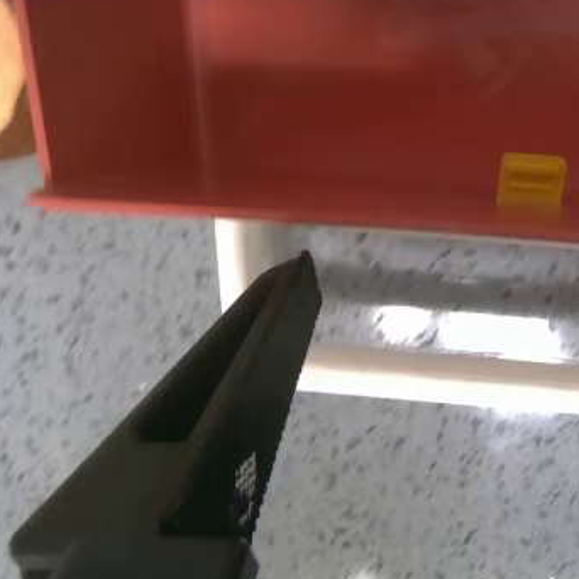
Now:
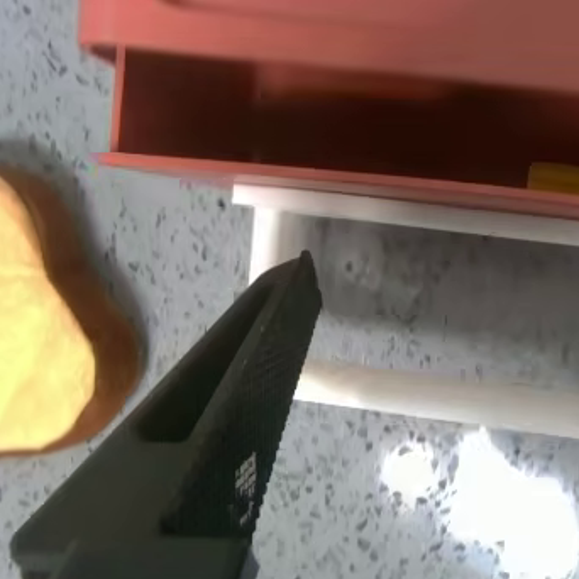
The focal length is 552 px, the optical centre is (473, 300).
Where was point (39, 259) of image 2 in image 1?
out of view
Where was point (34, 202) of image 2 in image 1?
out of view
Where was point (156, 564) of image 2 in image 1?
on the gripper
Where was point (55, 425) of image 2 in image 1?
out of view
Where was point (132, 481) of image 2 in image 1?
on the gripper
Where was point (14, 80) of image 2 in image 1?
out of view
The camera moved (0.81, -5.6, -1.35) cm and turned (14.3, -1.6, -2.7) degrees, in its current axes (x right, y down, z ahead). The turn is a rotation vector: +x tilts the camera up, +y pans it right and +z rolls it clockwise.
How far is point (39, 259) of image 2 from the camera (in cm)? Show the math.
In image 1: out of view, so can't triangulate
Depth by eye ≈ 16.5 cm
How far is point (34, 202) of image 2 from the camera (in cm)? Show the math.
In image 1: out of view, so can't triangulate
Depth by eye ≈ 17.1 cm
